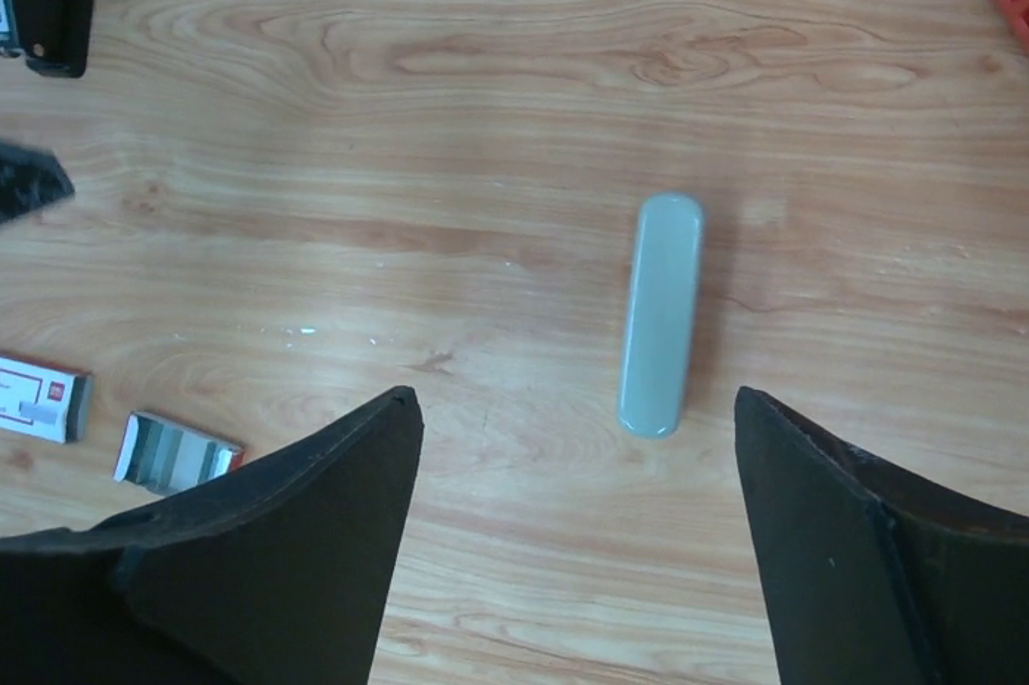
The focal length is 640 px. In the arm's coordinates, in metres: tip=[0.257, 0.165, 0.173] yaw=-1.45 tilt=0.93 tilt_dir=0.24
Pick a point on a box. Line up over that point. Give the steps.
Box: at (28, 396)
Spot straight below the gripper: (615, 385)
Error right in the image ~ -0.334 m
Error up in the image ~ -0.007 m
Image right, in the arm's axes = (cos(yaw), sin(yaw)) = (cos(-1.45), sin(-1.45)) = (0.121, -0.993)
Image up, in the arm's axes = (-sin(yaw), cos(yaw)) = (0.993, 0.121)
Move = error right * image right + error up * image up = -0.334 * (0.121, -0.993) + (-0.007) * (0.993, 0.121) = (-0.047, 0.331) m
Target = tip + move = (0.257, 0.165) + (-0.047, 0.331) = (0.210, 0.496) m
Length of the move = sqrt((-0.047)**2 + 0.331**2) = 0.334 m
Already lined up (within 0.02 m)? 0.334 >= 0.02, so no
